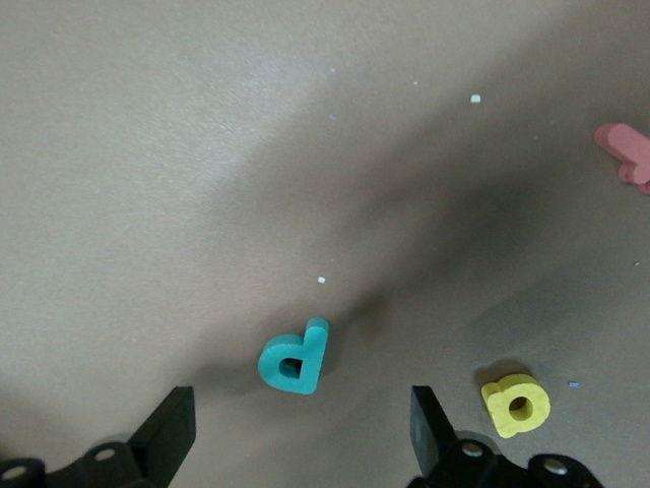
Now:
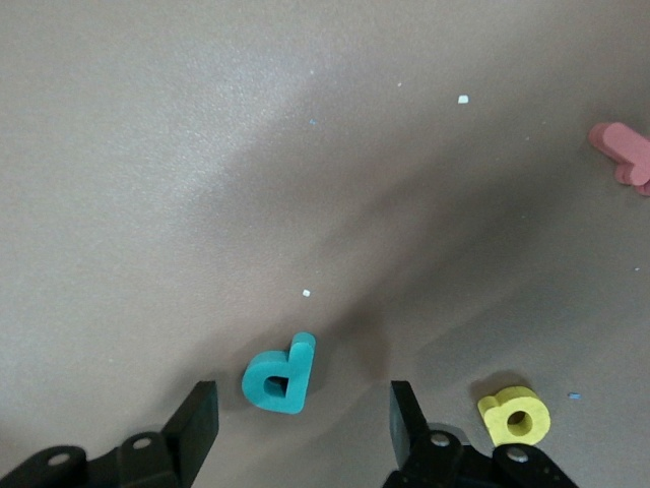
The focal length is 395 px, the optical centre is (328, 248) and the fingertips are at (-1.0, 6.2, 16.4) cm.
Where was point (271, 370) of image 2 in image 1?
[286, 353]
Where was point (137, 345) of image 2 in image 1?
[159, 325]
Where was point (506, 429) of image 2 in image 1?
[508, 414]
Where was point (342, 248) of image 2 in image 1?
[357, 238]
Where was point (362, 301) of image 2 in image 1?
[374, 288]
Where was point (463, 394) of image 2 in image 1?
[467, 380]
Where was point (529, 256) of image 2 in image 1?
[534, 250]
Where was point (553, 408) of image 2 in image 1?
[552, 395]
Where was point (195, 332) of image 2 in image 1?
[214, 315]
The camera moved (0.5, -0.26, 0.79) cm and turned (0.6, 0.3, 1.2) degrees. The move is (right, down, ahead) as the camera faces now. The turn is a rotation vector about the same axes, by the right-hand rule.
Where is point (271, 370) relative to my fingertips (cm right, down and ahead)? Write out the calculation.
Match in image 1: (286, 353)
Lens distortion: small
Without the rotation = (286, 353) rotated by (-0.6, -0.3, -1.2) degrees = (286, 358)
Disparity in x = 286 − 271 = 15 px
Pixels from centre = 286 − 328 = -42 px
Depth = (focal length × move right − pixels from centre × move ahead) ÷ disparity = (395 × 0.5 − (-42) × 0.79) ÷ 15 = (197.5 − (-33.18)) ÷ 15 = 230.68 ÷ 15 = 15.4 cm
Right of the camera = (x − centre x) × depth ÷ focal length = (271 − 328) × 15.4 ÷ 395 = -2.2 cm
Down from the camera = (y − centre y) × depth ÷ focal length = (370 − 248) × 15.4 ÷ 395 = 4.8 cm
From the fingertips = (right, down, depth) − fingertips = (-2.2, 4.8, 15.4) − (-1.0, 6.2, 16.4) = (-1.2, -1.4, -1.0) cm
Between the fingers? maybe
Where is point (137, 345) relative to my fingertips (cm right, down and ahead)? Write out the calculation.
Match in image 1: (159, 325)
Lens distortion: small
Without the rotation = (159, 325) rotated by (-0.6, -0.3, -1.2) degrees = (158, 333)
Disparity in x = 158 − 137 = 21 px
Pixels from centre = 158 − 328 = -170 px
Depth = (focal length × move right − pixels from centre × move ahead) ÷ disparity = (395 × 0.5 − (-170) × 0.79) ÷ 21 = (197.5 − (-134.3)) ÷ 21 = 331.8 ÷ 21 = 15.8 cm
Right of the camera = (x − centre x) × depth ÷ focal length = (137 − 328) × 15.8 ÷ 395 = -7.6 cm
Down from the camera = (y − centre y) × depth ÷ focal length = (345 − 248) × 15.8 ÷ 395 = 3.9 cm
From the fingertips = (right, down, depth) − fingertips = (-7.6, 3.9, 15.8) − (-1.0, 6.2, 16.4) = (-6.6, -2.3, -0.6) cm
Between the fingers? no
